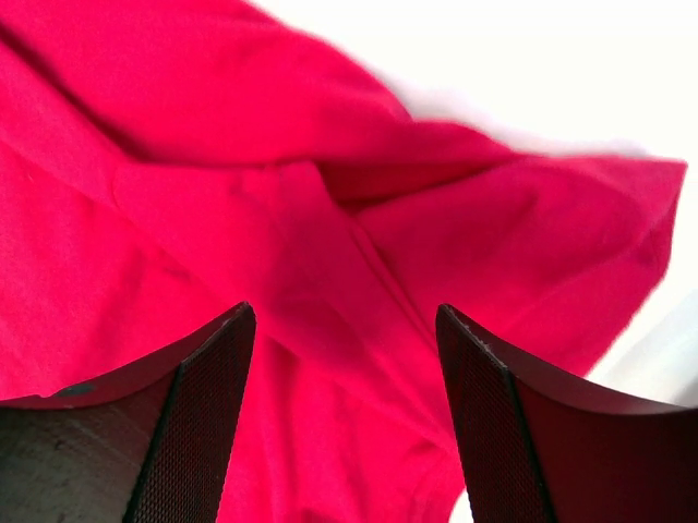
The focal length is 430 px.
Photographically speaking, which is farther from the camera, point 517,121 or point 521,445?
point 517,121

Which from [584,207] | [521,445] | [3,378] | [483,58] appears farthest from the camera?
[3,378]

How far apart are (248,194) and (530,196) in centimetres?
10.0

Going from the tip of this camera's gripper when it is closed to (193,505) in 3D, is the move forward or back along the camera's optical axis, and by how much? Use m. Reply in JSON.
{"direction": "back", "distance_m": 0.055}

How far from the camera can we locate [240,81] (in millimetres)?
161

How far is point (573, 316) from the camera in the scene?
183mm

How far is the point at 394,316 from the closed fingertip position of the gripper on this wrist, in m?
0.039

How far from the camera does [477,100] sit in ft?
0.565

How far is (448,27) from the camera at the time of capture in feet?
0.544

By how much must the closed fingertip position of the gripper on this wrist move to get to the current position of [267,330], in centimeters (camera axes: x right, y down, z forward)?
(-3.2, 1.1, 3.0)

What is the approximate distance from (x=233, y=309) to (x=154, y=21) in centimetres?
11.2

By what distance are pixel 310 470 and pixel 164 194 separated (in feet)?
0.476

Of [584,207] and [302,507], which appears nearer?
[584,207]

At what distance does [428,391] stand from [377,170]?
10.1cm

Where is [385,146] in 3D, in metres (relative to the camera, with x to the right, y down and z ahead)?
(0.013, -0.042, 0.156)

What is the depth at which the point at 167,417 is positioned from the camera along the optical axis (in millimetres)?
81

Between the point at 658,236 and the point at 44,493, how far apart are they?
20.9 centimetres

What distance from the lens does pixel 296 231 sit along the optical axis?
0.510ft

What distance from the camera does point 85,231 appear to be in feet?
0.588

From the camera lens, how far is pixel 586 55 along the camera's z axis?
0.557 feet

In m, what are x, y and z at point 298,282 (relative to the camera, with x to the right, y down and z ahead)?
(-0.020, 0.008, 0.167)

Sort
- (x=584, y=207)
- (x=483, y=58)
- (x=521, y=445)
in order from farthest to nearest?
1. (x=483, y=58)
2. (x=584, y=207)
3. (x=521, y=445)

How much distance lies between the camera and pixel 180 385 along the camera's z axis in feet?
0.282

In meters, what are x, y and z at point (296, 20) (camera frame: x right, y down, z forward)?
(-0.021, -0.093, 0.163)

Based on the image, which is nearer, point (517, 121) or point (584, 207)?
point (584, 207)

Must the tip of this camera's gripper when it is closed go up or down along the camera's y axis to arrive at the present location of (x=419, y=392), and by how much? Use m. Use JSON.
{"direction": "down", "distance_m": 0.041}

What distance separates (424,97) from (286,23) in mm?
61
